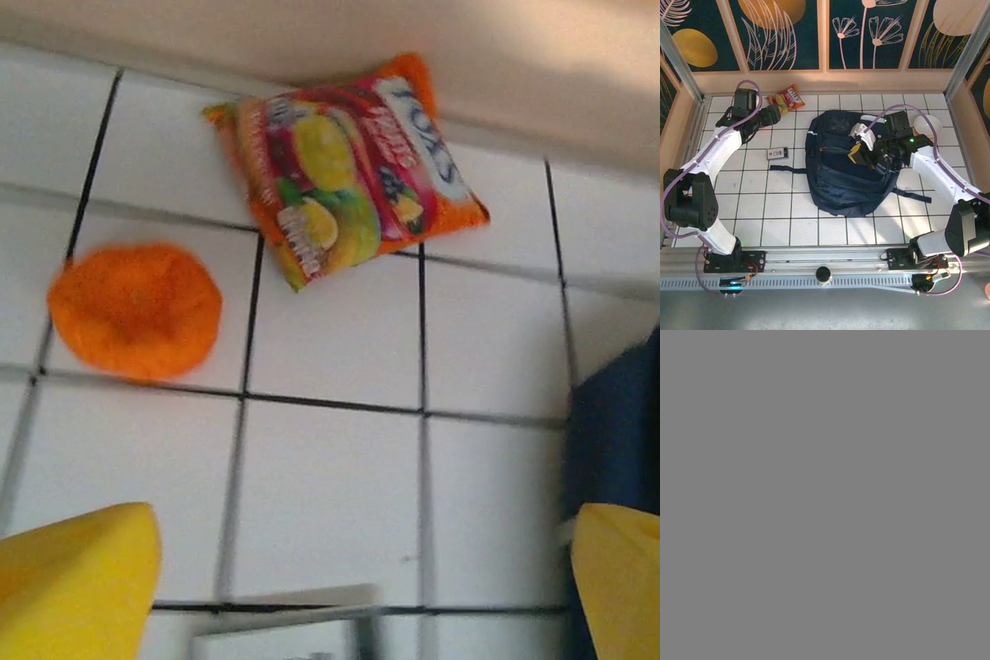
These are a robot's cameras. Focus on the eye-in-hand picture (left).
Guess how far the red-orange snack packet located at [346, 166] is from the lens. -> About 12.2 in from the camera.
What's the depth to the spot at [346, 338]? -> 12.2 in or so.
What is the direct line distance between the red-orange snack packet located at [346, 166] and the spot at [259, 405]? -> Around 5.6 in.
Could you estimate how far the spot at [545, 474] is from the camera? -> I'd say 11.9 in.
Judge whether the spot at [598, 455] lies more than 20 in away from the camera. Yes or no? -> No
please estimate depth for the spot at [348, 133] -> Roughly 12.5 in.
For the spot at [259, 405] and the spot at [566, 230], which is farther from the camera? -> It would be the spot at [566, 230].
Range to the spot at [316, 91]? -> 13.2 in.
